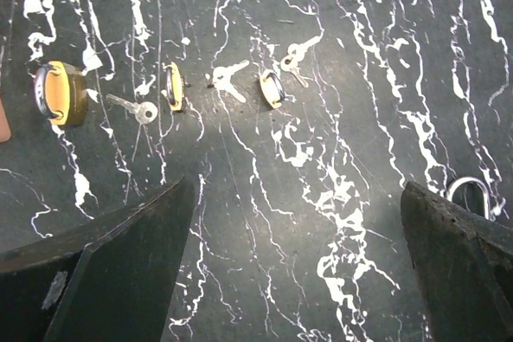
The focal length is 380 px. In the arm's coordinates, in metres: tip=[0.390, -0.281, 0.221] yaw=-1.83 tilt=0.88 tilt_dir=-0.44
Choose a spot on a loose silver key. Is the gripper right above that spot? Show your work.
Loose silver key: pixel (137, 110)
Where the gripper would land: (251, 153)
Gap right in the image ≈ -0.098 m
Gap up in the image ≈ 0.039 m
Image right, in the arm's axes = (cos(yaw), sin(yaw)) = (cos(-1.83), sin(-1.83)) = (-0.256, -0.967)
Image up, in the arm's axes = (-sin(yaw), cos(yaw)) = (0.967, -0.256)
Move = gap right * image right + gap up * image up = -0.098 * (-0.256, -0.967) + 0.039 * (0.967, -0.256) = (0.063, 0.085) m
New position = tip + move = (0.390, -0.281) + (0.063, 0.085) = (0.453, -0.196) m
Distance to move = sqrt(0.063^2 + 0.085^2) = 0.106 m
Lined up (within 0.02 m)? 0.106 >= 0.02, so no
